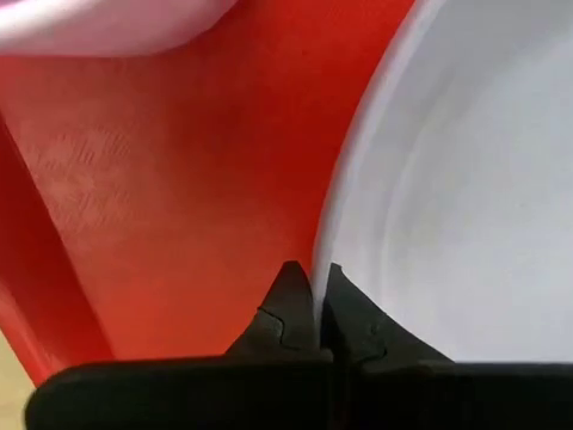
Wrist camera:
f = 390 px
the spot at pixel (472,103) range from camera: 12.0 cm
Euclidean the spot at pixel (534,234)–the spot at pixel (371,179): 6.9 cm
the spot at pixel (515,96) depth from viewpoint: 12.0 cm
distance camera to the spot at pixel (278,137): 13.1 cm
camera-to-spot at pixel (371,179) distance: 12.0 cm
the spot at pixel (262,127) camera distance: 12.9 cm
